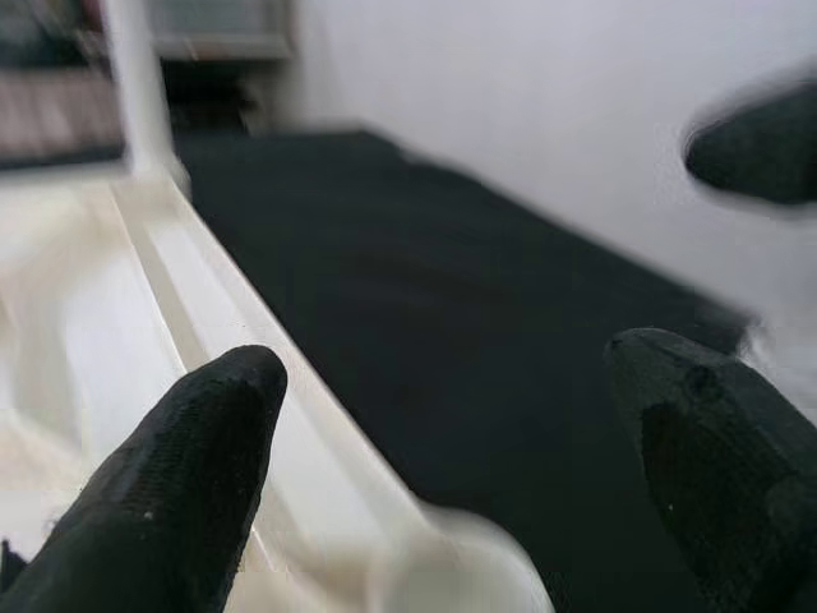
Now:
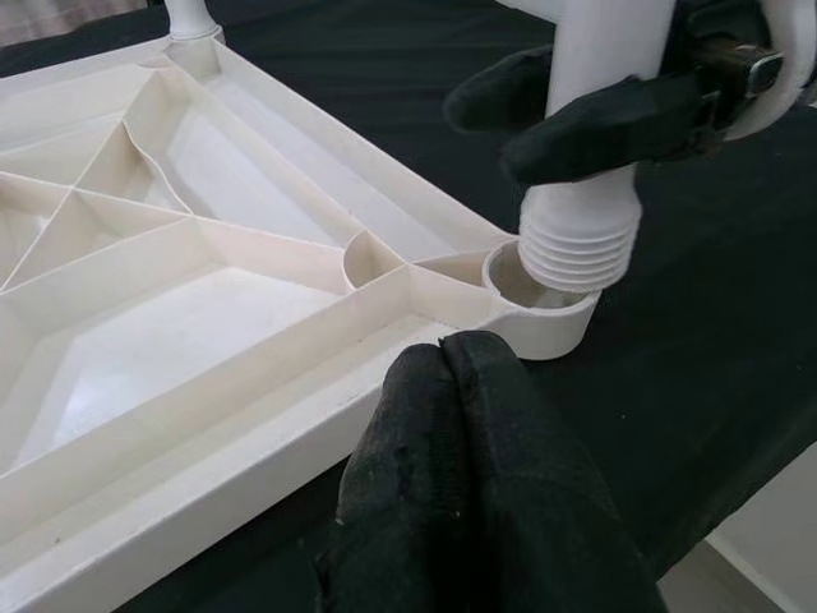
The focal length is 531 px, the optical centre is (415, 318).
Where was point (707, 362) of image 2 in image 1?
out of view
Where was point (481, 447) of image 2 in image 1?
on the gripper
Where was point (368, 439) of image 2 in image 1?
on the gripper
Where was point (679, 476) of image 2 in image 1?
out of view
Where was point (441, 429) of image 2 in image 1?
on the gripper
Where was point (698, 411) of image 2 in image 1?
out of view
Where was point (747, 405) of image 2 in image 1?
out of view
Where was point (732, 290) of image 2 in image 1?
out of view
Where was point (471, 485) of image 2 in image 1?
on the gripper
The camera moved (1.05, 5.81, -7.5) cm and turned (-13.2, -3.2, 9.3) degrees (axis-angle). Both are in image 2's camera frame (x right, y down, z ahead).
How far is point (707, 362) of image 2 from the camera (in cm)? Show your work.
Same point in image 1: out of view, so can't triangulate
Depth by eye ≈ 23.6 cm
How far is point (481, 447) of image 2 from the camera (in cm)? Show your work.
Same point in image 1: it moves with the camera, so can't triangulate
Depth by eye ≈ 6.6 cm
